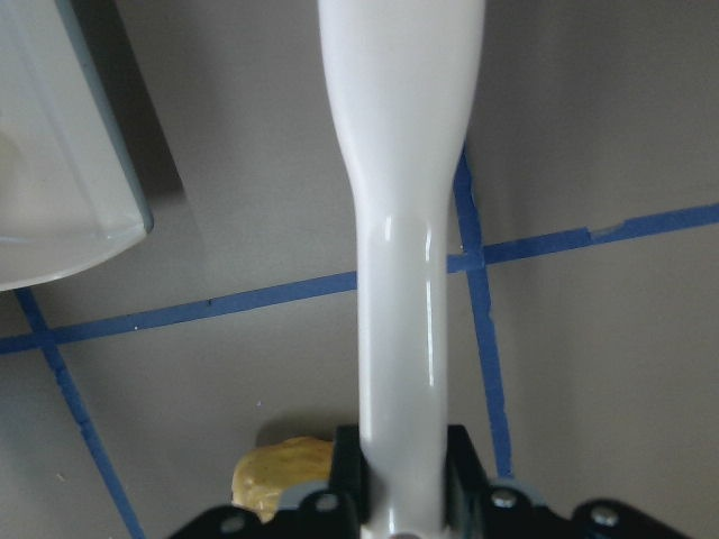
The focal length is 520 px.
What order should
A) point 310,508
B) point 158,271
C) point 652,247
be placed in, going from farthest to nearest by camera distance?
point 158,271
point 652,247
point 310,508

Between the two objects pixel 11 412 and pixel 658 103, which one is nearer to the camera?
pixel 658 103

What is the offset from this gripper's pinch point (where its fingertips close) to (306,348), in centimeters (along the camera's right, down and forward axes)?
(-4.2, -1.6, 12.0)

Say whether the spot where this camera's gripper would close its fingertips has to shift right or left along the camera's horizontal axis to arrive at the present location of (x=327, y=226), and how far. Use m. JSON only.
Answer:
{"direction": "left", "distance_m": 0.029}

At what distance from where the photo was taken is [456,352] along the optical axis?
0.902 ft

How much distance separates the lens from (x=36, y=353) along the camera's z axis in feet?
0.97

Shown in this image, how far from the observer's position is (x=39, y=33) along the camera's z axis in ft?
0.75

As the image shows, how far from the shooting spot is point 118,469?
322mm

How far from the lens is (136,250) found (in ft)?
0.88

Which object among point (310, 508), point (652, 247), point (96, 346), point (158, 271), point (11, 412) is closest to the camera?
point (310, 508)

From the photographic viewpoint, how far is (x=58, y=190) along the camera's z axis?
0.25 meters

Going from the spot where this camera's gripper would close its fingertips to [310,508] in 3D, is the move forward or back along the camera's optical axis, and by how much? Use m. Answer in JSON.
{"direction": "back", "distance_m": 0.049}

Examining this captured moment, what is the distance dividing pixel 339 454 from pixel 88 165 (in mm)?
194

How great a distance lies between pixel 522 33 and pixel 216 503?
311mm

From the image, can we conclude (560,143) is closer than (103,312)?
Yes

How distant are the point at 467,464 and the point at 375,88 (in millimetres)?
96

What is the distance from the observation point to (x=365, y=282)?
0.13 meters

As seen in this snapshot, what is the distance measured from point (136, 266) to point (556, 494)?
0.27 m

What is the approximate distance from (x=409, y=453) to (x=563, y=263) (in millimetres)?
159

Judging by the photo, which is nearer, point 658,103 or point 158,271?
point 658,103

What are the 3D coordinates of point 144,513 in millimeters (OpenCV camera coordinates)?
(-139, 155, 333)

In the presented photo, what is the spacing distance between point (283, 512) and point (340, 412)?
0.603 ft

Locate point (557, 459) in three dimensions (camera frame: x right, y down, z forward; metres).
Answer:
(0.111, 0.107, 0.295)

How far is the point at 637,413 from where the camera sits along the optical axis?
280mm

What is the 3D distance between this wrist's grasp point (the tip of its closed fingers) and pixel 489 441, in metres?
0.15

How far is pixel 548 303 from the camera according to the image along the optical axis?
0.26 meters

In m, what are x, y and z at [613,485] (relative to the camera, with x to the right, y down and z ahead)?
(0.145, 0.123, 0.299)
